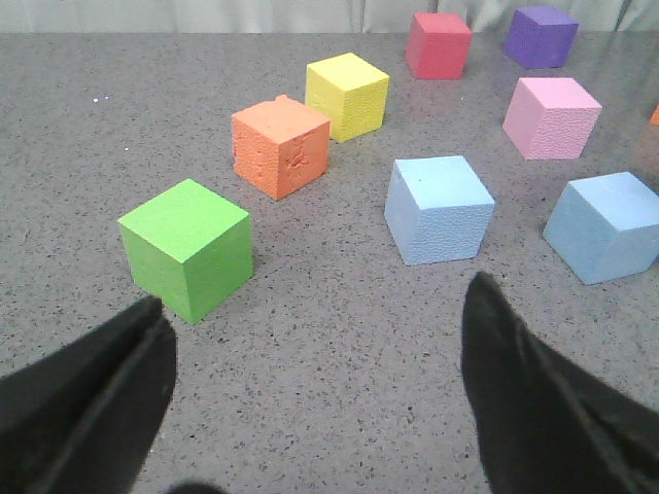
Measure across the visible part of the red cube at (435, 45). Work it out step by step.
True size ≈ 7.4 cm
Edges: (408, 44), (468, 47)
Apparent size = √((468 − 408)² + (47 − 44)²) = 60 px
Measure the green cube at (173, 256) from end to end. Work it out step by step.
True size ≈ 8.9 cm
Edges: (141, 285), (234, 205)
Apparent size = √((234 − 141)² + (285 − 205)²) = 123 px
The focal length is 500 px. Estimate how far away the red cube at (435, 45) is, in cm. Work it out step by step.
Depth = focal length × true size / apparent size = 500 × 7.4 / 60 = 61.7 cm
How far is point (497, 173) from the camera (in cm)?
50.0
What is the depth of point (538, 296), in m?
0.385
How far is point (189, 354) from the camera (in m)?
0.326
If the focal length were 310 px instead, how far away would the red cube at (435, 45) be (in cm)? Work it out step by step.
Depth = focal length × true size / apparent size = 310 × 7.4 / 60 = 38.2 cm
